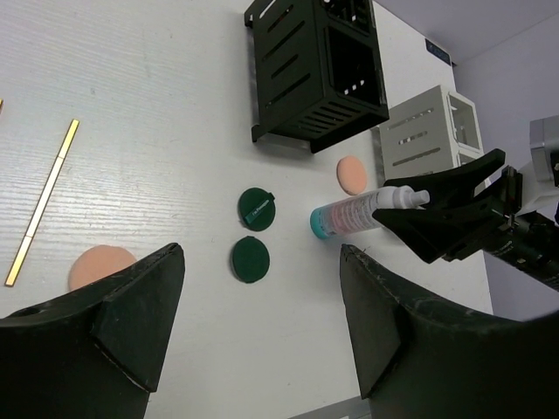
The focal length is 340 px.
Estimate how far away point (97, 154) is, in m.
0.324
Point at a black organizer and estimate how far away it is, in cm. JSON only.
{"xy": [317, 56], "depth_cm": 34.2}
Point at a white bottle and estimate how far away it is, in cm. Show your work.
Pixel: (350, 216)
Edge pixels: (312, 229), (428, 192)
Size in pixels = sqrt((428 - 312)**2 + (229 - 192)**2) = 122 px
Physical size ~ 15.2 cm
Depth = focal length * physical size / size in pixels = 340 * 15.2 / 122 = 42.4 cm
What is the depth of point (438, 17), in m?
0.729
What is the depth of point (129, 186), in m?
0.336
